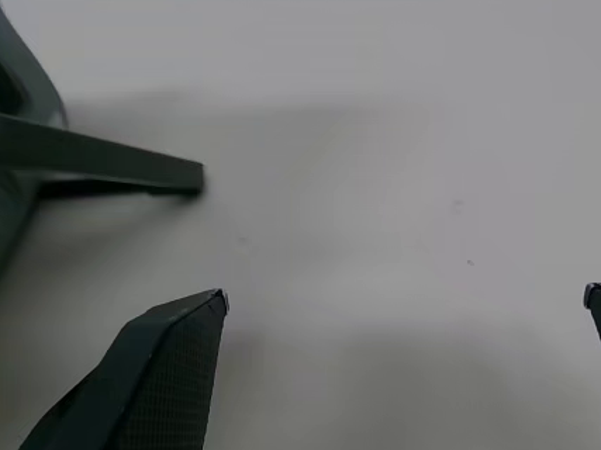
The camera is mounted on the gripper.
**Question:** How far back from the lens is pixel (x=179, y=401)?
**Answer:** 0.079 metres

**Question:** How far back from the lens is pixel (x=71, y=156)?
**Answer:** 0.132 metres

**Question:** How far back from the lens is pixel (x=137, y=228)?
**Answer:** 0.175 metres

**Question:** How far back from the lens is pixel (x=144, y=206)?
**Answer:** 0.181 metres

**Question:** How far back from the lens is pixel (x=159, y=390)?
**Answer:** 0.072 metres

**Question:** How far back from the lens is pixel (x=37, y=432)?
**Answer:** 0.065 metres

